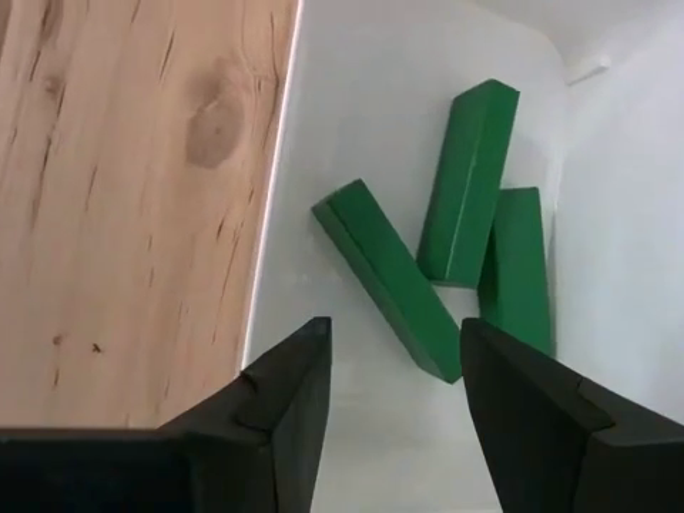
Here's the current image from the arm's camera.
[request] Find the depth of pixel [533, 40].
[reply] 19.5 cm.
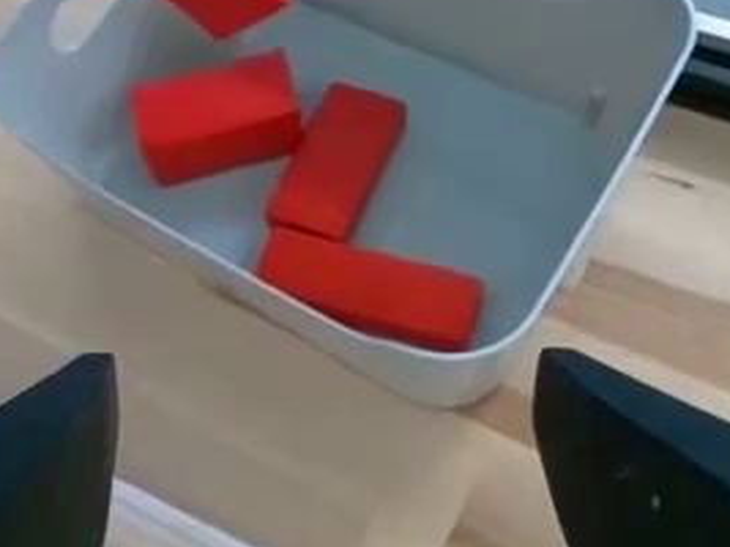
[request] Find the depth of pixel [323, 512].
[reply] 29.8 cm.
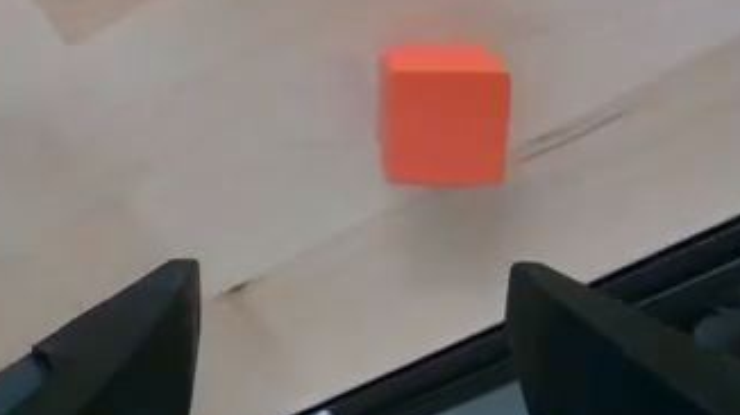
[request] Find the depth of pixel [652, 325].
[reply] 8.8 cm.
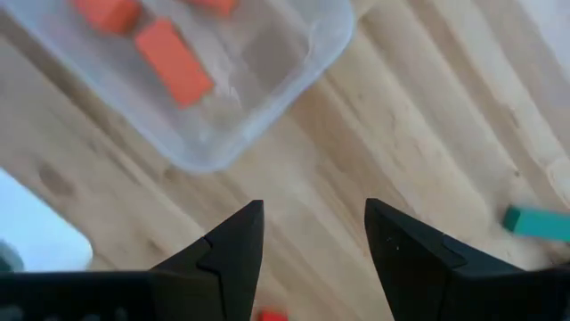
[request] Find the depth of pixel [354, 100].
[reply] 26.0 cm.
